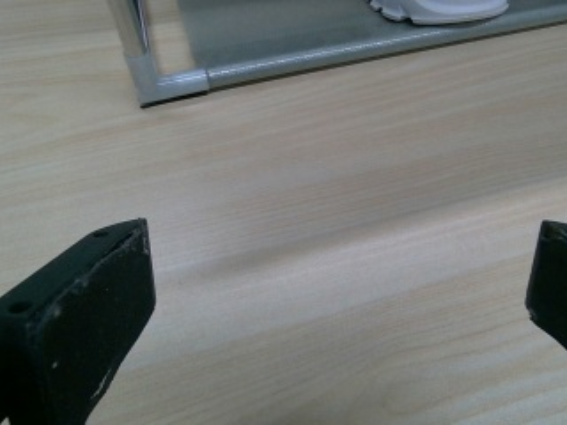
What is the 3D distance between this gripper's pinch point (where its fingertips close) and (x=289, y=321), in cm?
4.6

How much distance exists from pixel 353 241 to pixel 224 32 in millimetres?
150

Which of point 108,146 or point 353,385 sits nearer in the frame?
point 353,385

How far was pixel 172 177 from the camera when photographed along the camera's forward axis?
176mm

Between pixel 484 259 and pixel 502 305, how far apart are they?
0.77 inches

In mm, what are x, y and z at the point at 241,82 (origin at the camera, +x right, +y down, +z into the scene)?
(-22, -70, 207)

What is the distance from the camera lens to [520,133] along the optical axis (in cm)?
18.9

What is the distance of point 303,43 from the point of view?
0.219m

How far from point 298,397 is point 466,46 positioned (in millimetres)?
216

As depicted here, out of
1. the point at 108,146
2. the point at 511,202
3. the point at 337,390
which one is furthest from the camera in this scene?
the point at 108,146

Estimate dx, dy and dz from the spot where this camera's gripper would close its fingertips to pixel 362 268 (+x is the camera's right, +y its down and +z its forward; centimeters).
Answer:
(1.6, 1.5, 3.9)

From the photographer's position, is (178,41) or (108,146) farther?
(178,41)

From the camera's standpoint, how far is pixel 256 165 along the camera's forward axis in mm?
180

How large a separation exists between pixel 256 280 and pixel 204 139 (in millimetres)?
78

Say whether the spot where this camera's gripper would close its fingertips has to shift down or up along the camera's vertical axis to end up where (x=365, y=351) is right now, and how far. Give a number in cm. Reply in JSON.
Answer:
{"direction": "down", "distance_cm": 4.2}

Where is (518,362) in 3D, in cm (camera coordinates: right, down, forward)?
(8.4, 5.4, 13.2)

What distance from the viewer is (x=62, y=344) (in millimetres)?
63

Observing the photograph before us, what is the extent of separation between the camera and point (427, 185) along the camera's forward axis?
6.79 inches

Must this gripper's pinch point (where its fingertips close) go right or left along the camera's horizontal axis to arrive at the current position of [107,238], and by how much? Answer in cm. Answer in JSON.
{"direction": "left", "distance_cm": 5.3}

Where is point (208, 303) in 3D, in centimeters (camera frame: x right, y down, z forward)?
(-2.8, 3.4, 14.6)

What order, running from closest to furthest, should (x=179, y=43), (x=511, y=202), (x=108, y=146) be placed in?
(x=511, y=202), (x=108, y=146), (x=179, y=43)

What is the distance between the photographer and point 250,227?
163 millimetres

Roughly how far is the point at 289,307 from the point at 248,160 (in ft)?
0.239

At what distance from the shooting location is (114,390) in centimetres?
13.1

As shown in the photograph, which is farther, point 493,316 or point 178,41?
point 178,41

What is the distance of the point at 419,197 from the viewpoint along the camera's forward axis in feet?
0.555

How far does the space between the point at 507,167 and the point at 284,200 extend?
10.8 centimetres
